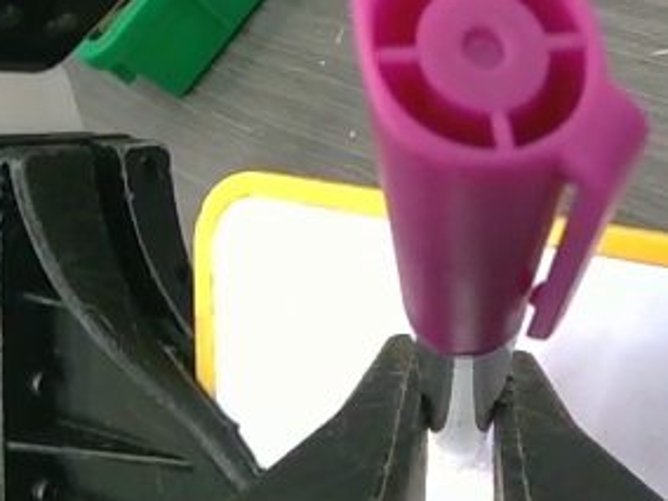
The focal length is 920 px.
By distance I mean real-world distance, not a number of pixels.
From the spot at x=292, y=314, how far is the spot at x=137, y=15?
29.9 cm
Is the spot at x=266, y=151 at less than 40 cm from the camera? Answer yes or no.
no
Verify: the spot at x=137, y=15 has smaller depth from the camera than the spot at x=655, y=462. Answer yes or no.
no
